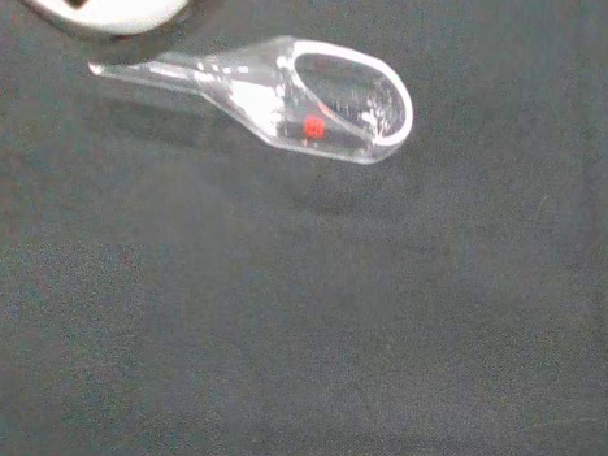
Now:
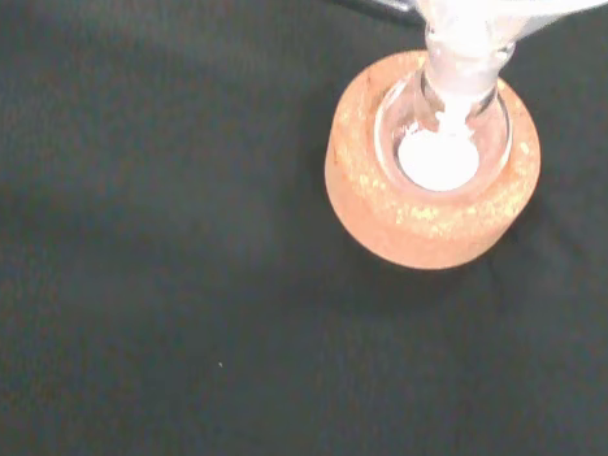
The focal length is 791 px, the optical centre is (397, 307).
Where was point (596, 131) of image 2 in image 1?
[33, 213]
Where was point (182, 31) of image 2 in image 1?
out of view
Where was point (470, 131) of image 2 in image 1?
out of view
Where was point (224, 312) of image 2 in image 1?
out of view
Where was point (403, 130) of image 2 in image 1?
out of view
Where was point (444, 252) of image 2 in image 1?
out of view
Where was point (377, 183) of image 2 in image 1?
out of view
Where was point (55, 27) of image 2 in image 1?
out of view
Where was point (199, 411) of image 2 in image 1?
out of view
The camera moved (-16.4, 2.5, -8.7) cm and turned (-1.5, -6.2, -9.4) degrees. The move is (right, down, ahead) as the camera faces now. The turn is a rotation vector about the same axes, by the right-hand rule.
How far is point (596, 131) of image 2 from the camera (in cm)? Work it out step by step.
Same point in image 1: (33, 213)
Lens distortion: small
Corrected for the turn = (33, 213) rotated by (1.5, 6.2, 9.4) degrees = (151, 147)
Parallax in x = 151 − 596 = -445 px
Pixels from centre = 151 − 397 = -246 px
Depth = (focal length × move right − pixels from centre × move ahead) ÷ parallax = (791 × (-16.4) − (-246) × (-8.7)) ÷ (-445) = (-12972.4 − 2140.2) ÷ (-445) = -15112.6 ÷ (-445) = 34.0 cm
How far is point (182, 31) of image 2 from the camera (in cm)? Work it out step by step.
Same point in image 1: out of view, so can't triangulate
Depth by eye ≈ 31.9 cm
